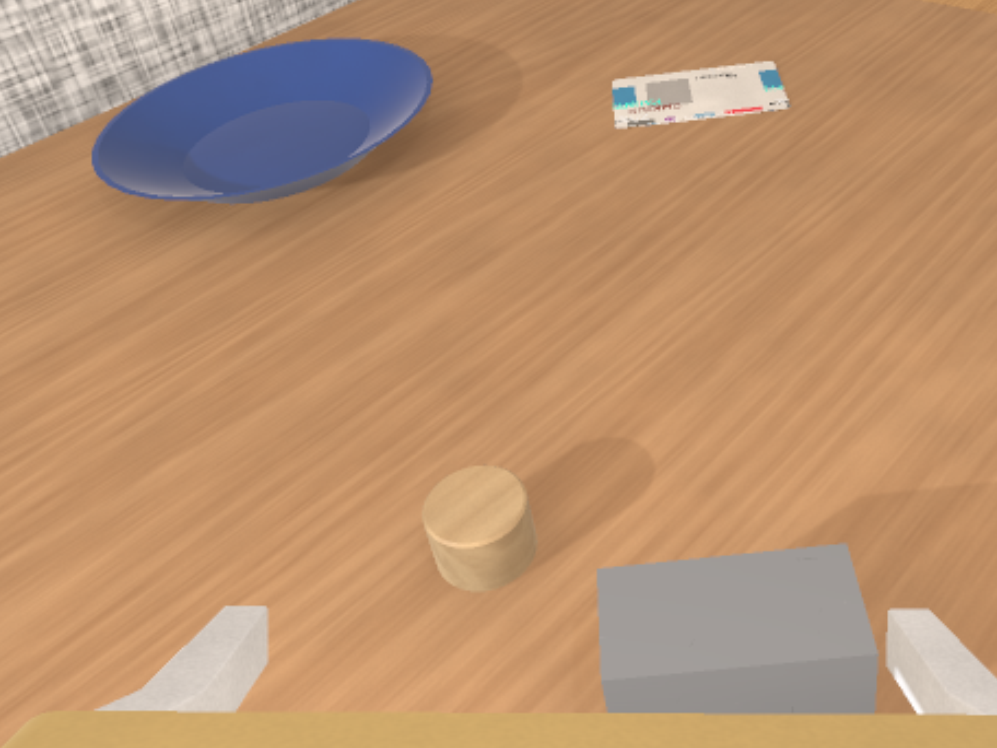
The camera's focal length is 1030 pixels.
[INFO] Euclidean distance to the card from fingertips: 38.6 cm
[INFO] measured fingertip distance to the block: 7.1 cm
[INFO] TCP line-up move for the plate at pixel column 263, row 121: left: 17.1 cm, up: 10.8 cm
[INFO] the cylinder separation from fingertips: 11.9 cm
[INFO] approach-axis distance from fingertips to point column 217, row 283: 27.3 cm
